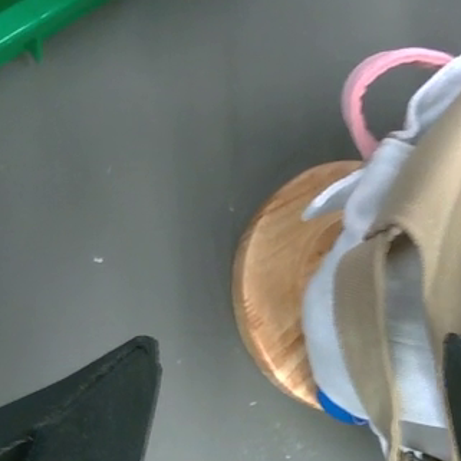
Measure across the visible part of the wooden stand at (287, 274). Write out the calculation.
Real span ≈ 12.3 cm
Endpoints: (270, 380), (304, 172)
Apparent span = √((304 - 270)² + (380 - 172)²) = 211 px
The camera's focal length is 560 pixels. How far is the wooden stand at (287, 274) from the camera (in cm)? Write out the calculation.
Depth = focal length · real span / apparent span = 560 · 12.3 / 211 = 32.6 cm
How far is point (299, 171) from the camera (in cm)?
35.4
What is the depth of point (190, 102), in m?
0.33
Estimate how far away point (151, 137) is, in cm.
31.7
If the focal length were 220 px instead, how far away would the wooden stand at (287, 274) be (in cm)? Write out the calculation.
Depth = focal length · real span / apparent span = 220 · 12.3 / 211 = 12.8 cm
